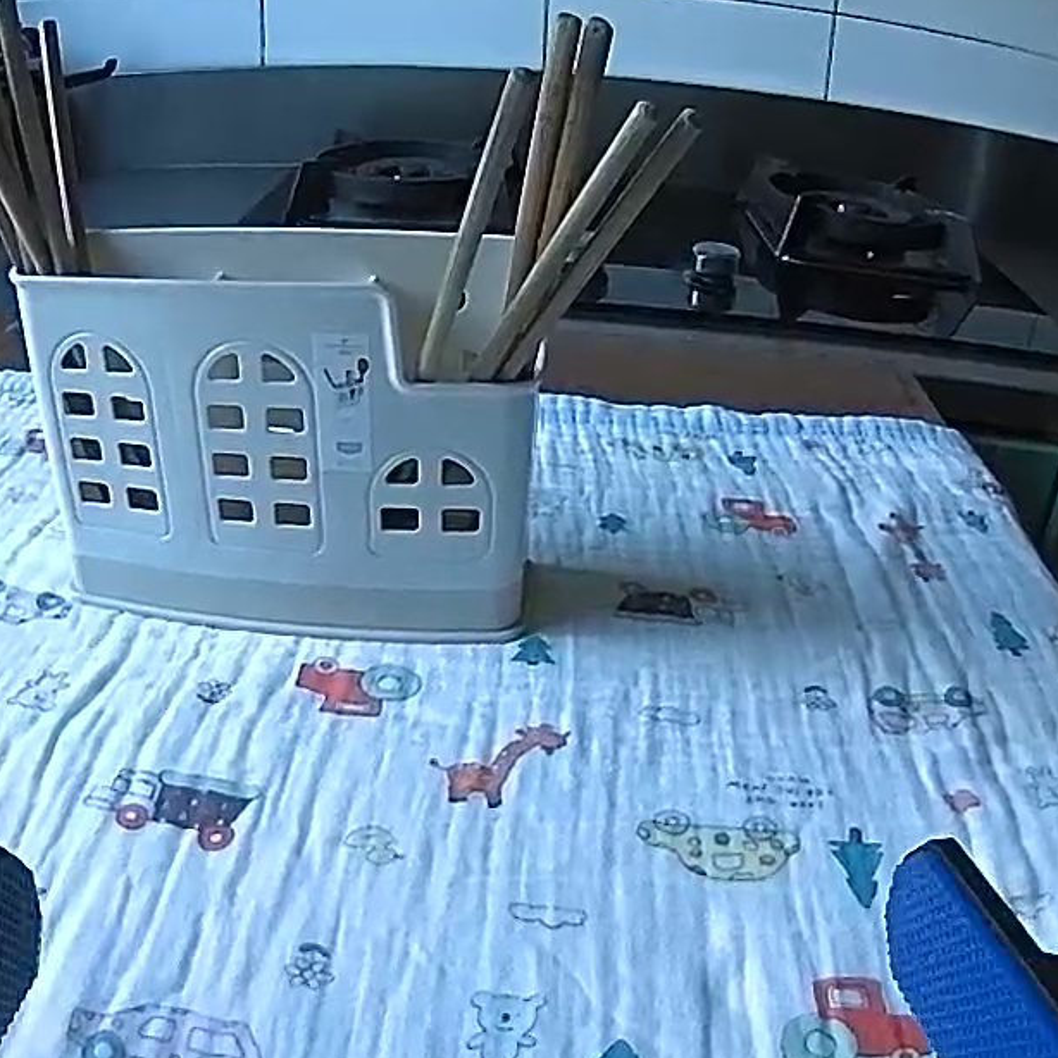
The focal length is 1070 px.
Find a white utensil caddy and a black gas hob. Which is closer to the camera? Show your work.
White utensil caddy: pixel (252, 454), depth ~ 37.4 cm
Black gas hob: pixel (798, 252), depth ~ 88.8 cm
Depths: 37.4 < 88.8
Answer: white utensil caddy
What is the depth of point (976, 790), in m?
0.338
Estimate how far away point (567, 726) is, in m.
0.367
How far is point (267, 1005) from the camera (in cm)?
26.7
